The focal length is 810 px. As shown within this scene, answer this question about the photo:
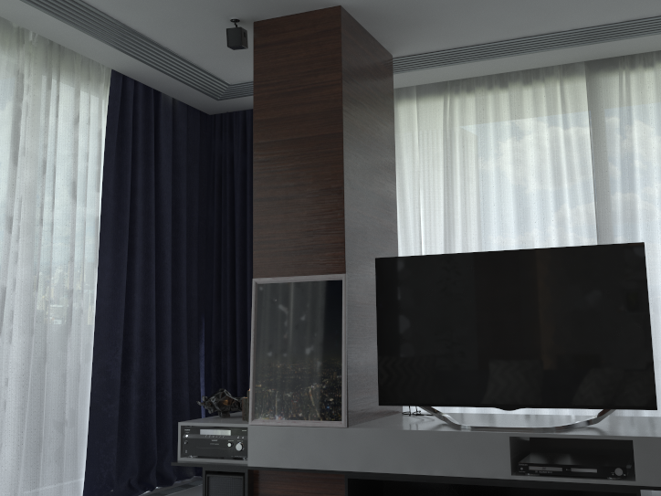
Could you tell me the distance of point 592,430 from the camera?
343 cm

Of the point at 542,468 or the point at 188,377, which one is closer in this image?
the point at 542,468

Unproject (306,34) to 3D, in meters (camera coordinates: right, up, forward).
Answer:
(-0.12, 1.08, 4.04)

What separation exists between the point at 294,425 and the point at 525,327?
45.4 inches

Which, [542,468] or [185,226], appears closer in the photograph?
[542,468]

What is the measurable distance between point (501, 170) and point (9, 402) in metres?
3.15

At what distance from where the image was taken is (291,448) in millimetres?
3786

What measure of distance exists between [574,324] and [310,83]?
1708 mm

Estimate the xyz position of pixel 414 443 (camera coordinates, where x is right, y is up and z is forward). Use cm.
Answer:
(36, -85, 356)

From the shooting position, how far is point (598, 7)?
4056 millimetres

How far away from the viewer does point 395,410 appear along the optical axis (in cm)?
436

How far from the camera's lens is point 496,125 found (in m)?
5.13

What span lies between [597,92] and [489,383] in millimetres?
2185

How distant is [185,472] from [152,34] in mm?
2869

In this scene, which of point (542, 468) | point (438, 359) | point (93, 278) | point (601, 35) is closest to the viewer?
point (542, 468)

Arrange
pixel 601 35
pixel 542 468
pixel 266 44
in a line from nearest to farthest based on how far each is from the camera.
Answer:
1. pixel 542 468
2. pixel 266 44
3. pixel 601 35

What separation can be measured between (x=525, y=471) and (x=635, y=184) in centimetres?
217

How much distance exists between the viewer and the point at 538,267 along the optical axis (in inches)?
142

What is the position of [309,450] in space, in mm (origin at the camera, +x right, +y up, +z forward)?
(-94, -928, 3749)

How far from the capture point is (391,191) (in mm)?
4523

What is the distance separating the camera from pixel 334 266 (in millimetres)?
3854

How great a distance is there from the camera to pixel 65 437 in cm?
439
